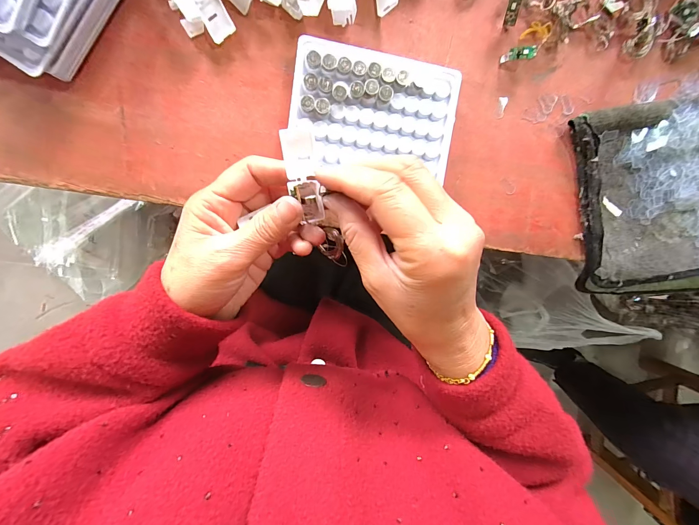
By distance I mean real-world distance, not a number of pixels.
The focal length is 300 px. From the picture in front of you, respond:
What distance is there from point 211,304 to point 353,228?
0.100 metres

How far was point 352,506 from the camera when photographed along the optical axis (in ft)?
0.507

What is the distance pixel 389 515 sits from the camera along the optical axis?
168 millimetres

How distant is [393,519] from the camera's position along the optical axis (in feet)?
0.546

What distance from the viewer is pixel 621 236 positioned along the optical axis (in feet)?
0.956

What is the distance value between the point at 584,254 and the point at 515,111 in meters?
0.153

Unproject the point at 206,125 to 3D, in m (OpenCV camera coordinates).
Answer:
(-0.115, -0.110, 0.244)

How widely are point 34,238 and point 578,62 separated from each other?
2.902 feet

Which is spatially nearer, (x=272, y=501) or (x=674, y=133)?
(x=272, y=501)

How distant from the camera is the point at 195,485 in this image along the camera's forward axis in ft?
0.469

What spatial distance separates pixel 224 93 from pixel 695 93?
0.422 metres

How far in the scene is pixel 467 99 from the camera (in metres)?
0.266

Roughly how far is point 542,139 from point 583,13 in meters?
0.107

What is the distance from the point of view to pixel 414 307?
0.159 metres

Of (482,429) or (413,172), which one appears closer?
(413,172)

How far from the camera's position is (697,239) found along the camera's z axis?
29.9 centimetres

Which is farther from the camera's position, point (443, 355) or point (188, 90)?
point (188, 90)

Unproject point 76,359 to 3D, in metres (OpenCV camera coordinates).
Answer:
(-0.156, 0.055, 0.172)

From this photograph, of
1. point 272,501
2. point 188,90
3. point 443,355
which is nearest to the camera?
point 272,501

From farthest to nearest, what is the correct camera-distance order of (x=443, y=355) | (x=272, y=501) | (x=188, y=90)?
(x=188, y=90) → (x=443, y=355) → (x=272, y=501)

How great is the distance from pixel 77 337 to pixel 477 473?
25.5cm

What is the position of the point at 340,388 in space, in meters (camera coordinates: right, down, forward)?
(-0.007, 0.095, 0.228)

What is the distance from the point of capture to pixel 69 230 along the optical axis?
0.579 metres
